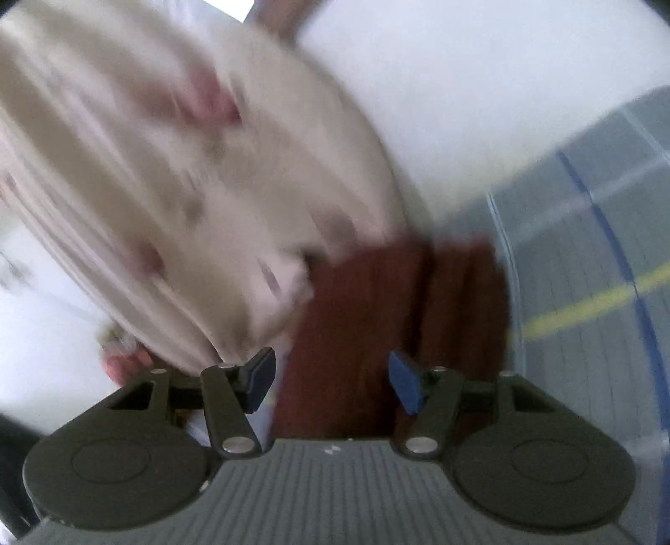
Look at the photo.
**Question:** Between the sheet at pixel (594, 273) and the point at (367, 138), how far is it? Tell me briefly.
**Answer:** About 0.295 metres.

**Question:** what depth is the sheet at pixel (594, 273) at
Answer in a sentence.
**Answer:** That's 0.172 metres.

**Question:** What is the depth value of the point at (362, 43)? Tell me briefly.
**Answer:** Close to 0.283 metres.

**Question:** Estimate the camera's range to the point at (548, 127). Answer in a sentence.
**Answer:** It's about 0.260 metres away.

